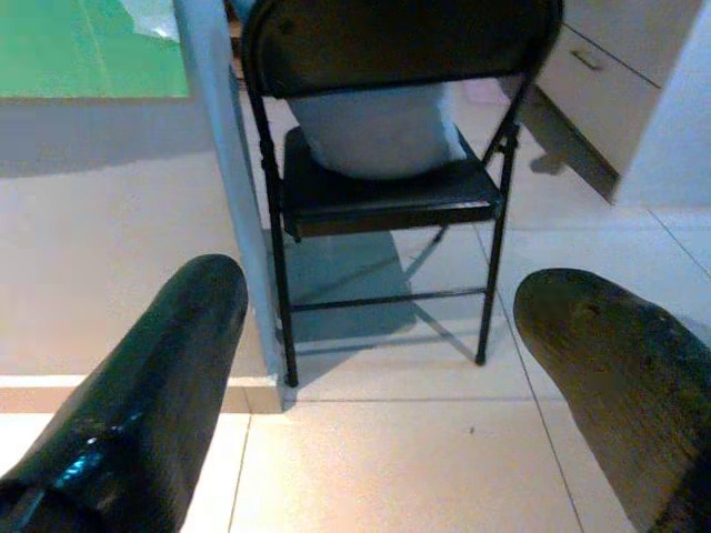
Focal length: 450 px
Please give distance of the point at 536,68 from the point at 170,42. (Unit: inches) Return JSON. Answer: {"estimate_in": 18.8}
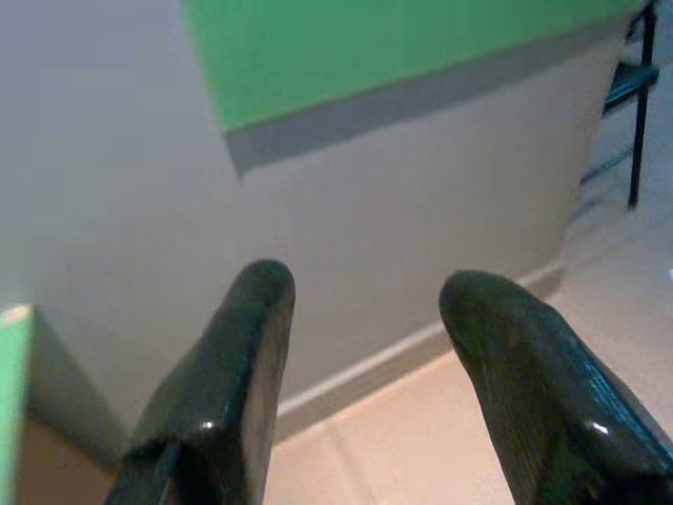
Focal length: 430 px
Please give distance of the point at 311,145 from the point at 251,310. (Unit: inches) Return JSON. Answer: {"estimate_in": 17.6}
